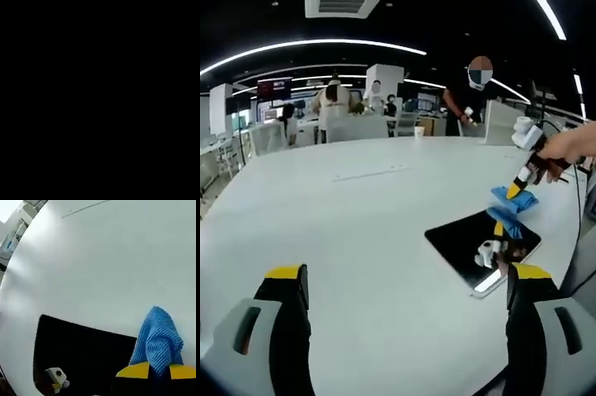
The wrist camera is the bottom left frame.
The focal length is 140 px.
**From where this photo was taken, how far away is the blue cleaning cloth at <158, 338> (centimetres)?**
9.6 cm

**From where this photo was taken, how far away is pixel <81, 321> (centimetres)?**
21.0 cm

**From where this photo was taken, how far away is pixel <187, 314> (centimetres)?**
13.1 cm

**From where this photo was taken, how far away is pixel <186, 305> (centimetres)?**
13.5 cm

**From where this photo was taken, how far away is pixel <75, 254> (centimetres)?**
28.2 cm

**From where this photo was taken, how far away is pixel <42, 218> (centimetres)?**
58.9 cm

